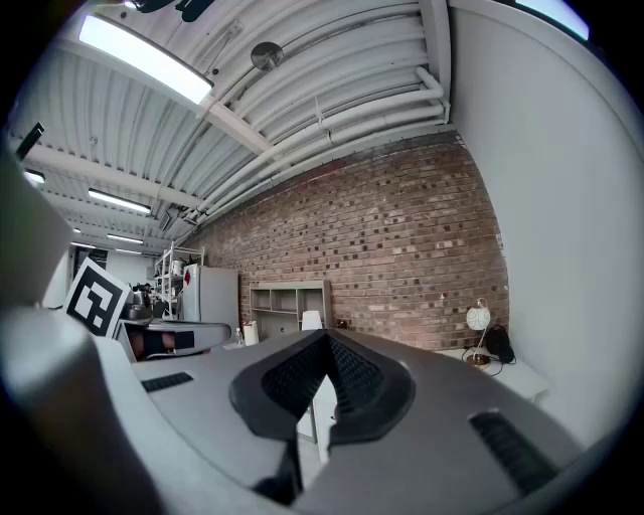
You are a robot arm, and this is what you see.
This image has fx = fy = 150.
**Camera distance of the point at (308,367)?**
about 8.3 centimeters

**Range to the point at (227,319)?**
about 157.1 centimeters

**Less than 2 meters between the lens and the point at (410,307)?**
yes

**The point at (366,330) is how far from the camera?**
about 109.2 centimeters

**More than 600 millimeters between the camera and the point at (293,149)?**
yes

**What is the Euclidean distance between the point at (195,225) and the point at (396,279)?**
about 367.4 centimeters

